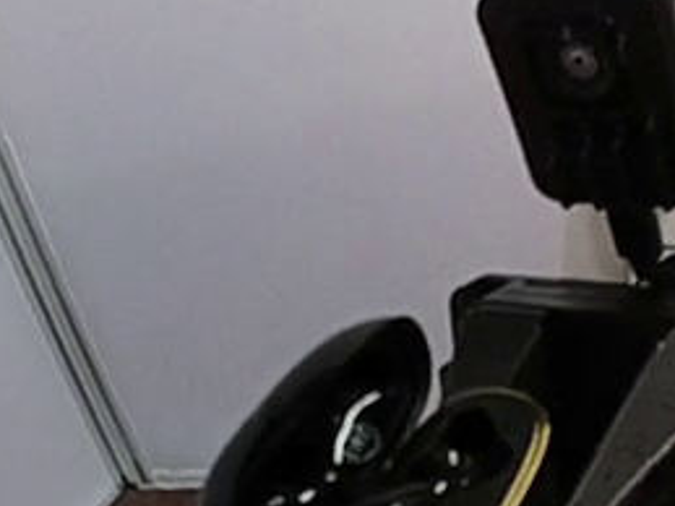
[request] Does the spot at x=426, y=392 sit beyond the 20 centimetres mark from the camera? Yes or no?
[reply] No
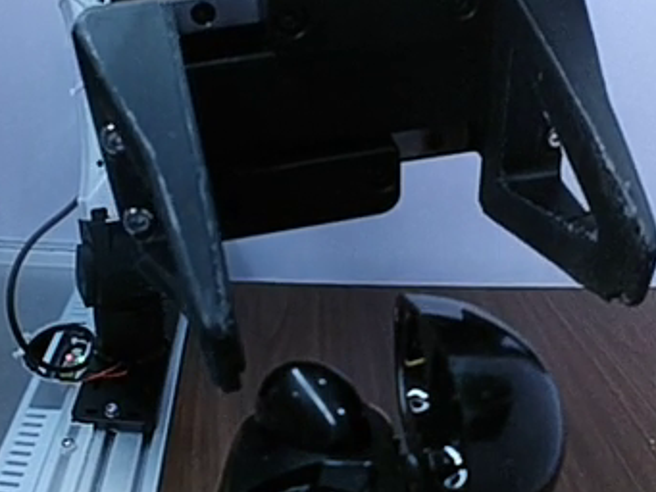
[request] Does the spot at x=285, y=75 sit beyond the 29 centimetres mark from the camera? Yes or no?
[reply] No
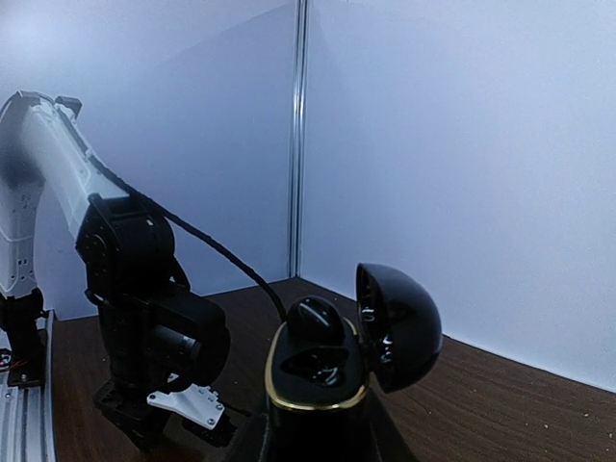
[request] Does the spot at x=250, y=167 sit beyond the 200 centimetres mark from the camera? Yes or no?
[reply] No
